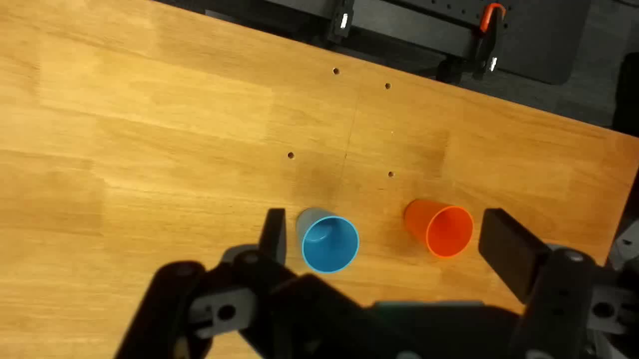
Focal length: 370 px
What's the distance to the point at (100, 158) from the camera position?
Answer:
0.463 m
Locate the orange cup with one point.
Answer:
(449, 231)
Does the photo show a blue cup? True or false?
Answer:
true
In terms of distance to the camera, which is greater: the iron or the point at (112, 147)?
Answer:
I'd need a view that shows the iron, and this one doesn't.
